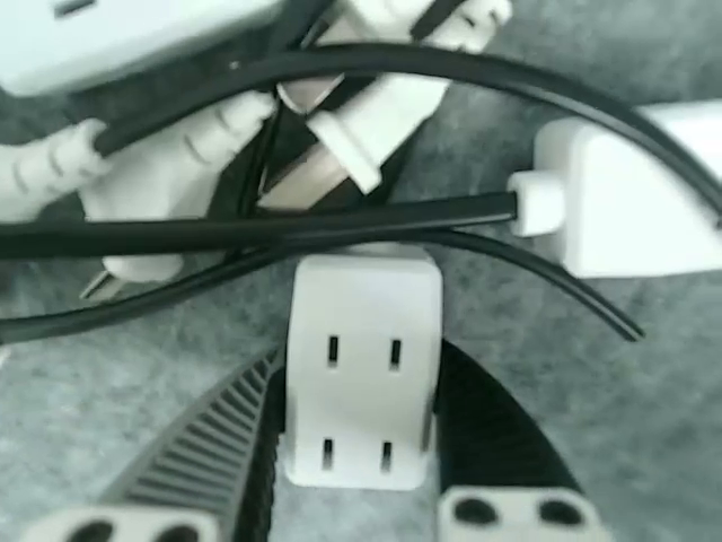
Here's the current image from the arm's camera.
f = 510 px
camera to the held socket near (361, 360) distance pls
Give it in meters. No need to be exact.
0.11 m
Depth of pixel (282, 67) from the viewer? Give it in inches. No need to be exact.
4 in
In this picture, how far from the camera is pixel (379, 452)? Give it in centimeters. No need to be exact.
11 cm
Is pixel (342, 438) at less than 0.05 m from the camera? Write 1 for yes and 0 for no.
0
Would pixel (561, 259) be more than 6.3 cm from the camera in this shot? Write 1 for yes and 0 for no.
1
